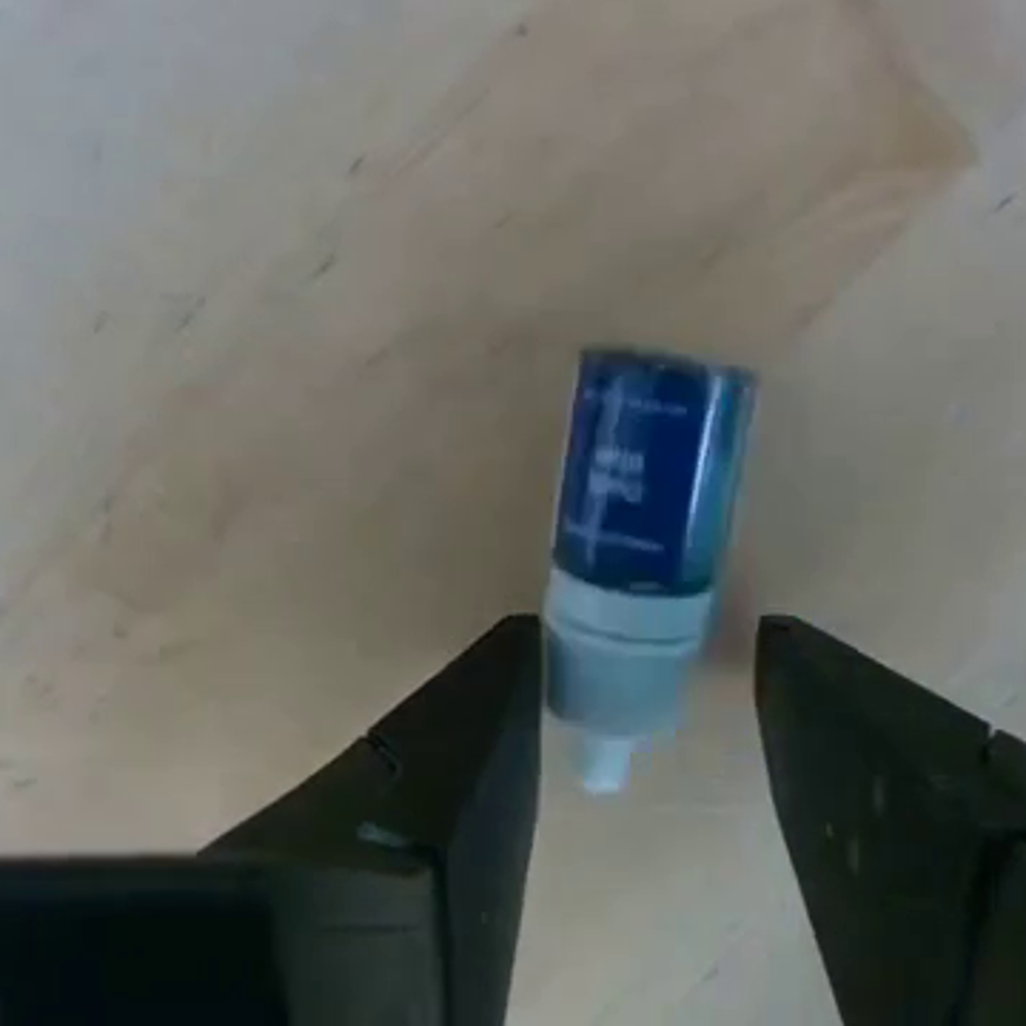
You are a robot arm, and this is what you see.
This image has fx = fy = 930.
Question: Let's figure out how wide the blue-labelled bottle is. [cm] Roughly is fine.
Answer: 2 cm.

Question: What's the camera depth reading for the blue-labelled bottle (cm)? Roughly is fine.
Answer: 9 cm.

